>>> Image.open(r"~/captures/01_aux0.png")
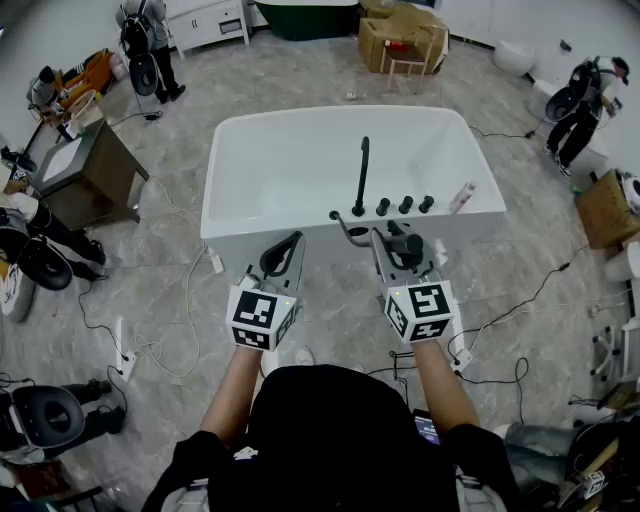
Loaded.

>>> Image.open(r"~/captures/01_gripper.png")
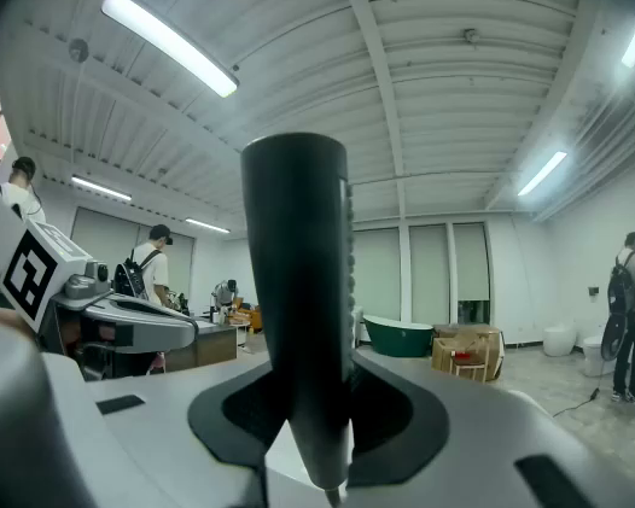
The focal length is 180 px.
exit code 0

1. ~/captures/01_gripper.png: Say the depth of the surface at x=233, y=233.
5.80 m
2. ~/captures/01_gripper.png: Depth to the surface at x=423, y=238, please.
3.54 m
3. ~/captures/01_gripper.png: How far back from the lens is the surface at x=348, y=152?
2.18 m
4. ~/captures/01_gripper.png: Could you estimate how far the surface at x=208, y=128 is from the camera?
1.72 m
